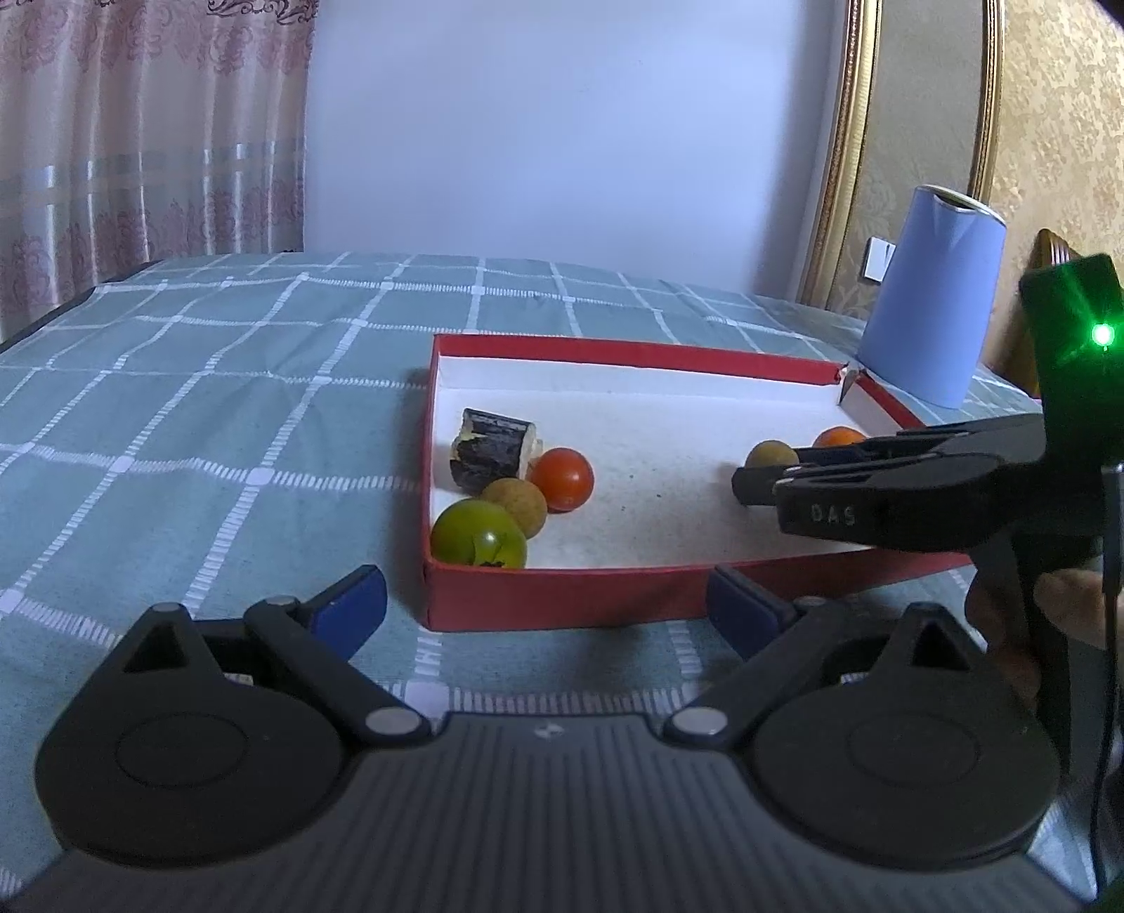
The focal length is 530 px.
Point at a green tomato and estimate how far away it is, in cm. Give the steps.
Position in the image: (478, 538)
Opposite edges: (432, 529), (525, 536)
Size in pixels = √((525 - 432)² + (536 - 529)²) = 93 px
Real size ≈ 3.1 cm
Distance from the camera = focal length × real size / size in pixels = 530 × 3.1 / 93 = 17.7 cm
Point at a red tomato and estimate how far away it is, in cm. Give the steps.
Position in the image: (563, 478)
Opposite edges: (545, 452), (581, 505)
Size in pixels = √((581 - 545)² + (505 - 452)²) = 64 px
Real size ≈ 2.7 cm
Distance from the camera = focal length × real size / size in pixels = 530 × 2.7 / 64 = 22.4 cm
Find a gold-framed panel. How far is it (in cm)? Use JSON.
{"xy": [851, 141], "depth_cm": 78.2}
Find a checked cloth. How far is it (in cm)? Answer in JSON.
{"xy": [211, 394], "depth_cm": 27.2}
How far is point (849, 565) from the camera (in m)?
0.183
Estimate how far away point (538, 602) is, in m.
0.161
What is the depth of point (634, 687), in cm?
15.6
